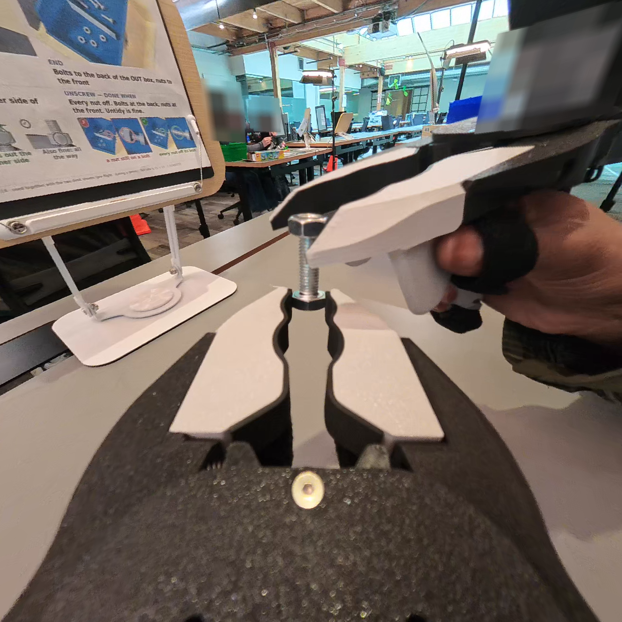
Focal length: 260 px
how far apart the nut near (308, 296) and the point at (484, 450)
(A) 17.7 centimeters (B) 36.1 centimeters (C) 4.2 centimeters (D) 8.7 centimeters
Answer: D
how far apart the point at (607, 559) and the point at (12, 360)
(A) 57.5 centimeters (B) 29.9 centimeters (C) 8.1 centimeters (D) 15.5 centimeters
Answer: A
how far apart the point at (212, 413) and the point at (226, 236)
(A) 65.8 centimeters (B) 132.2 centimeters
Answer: A
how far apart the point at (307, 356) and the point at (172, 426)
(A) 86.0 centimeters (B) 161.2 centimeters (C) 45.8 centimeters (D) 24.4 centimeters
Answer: D
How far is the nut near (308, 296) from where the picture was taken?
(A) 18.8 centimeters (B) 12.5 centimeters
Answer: B
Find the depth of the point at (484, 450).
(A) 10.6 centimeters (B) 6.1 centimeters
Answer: B
